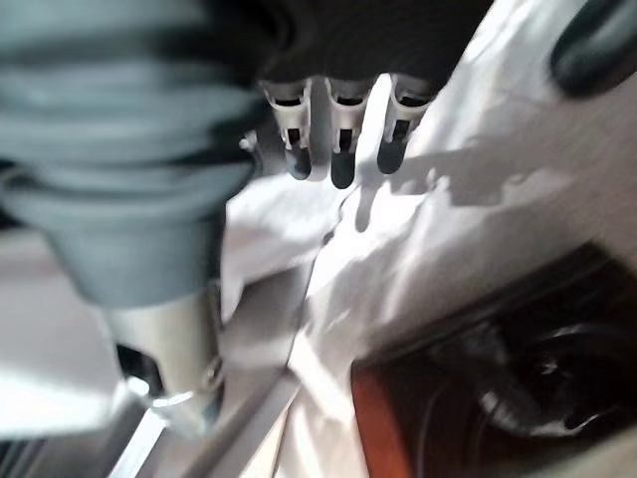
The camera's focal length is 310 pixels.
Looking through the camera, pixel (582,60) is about 0.29 m away.
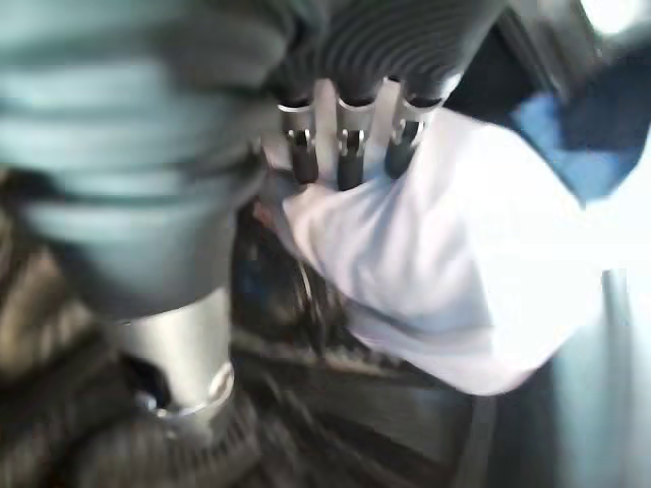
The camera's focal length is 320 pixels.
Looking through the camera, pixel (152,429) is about 0.14 m away.
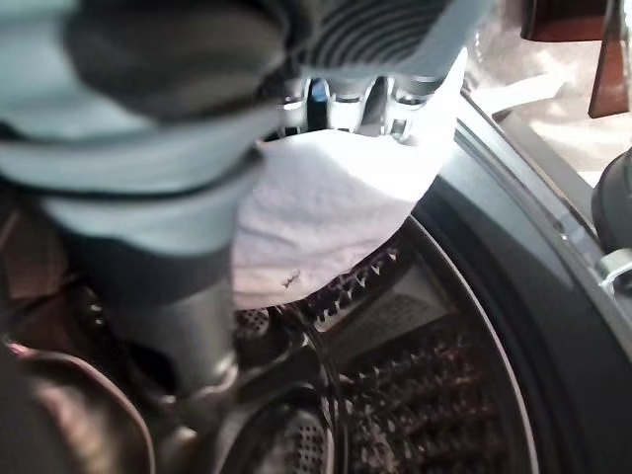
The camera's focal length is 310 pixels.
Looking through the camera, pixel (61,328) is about 0.12 m away.
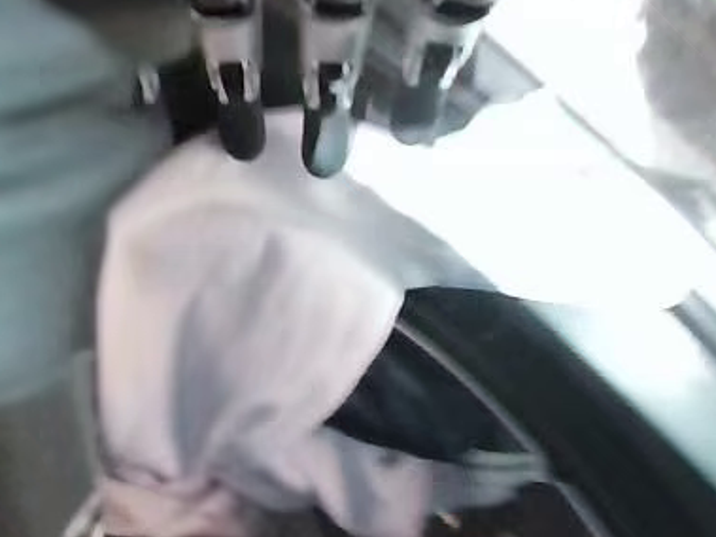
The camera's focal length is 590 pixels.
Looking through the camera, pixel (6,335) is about 0.07 m away.
